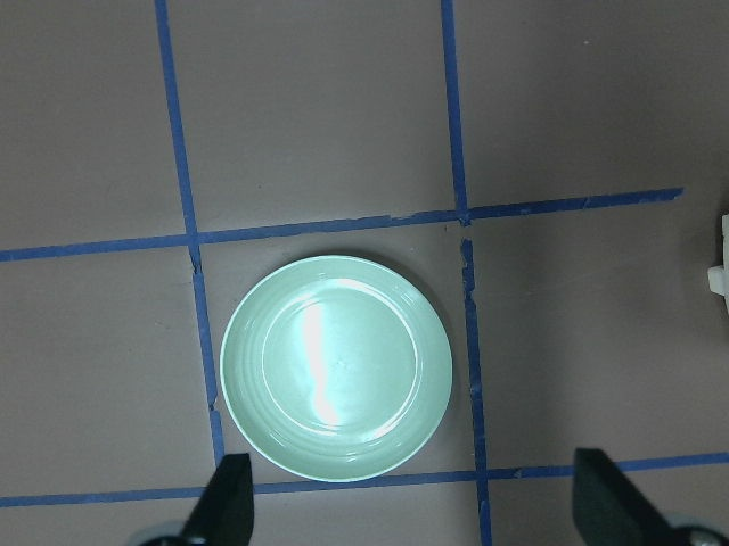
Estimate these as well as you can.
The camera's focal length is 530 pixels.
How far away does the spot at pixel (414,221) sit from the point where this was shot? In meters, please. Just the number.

0.467

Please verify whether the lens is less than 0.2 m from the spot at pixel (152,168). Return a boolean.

False

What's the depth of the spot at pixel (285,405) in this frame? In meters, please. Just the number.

0.490

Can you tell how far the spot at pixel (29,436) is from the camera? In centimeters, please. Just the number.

50.9

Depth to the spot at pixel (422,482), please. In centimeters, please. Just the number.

49.6

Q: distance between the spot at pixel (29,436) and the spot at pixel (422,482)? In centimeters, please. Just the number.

38.2

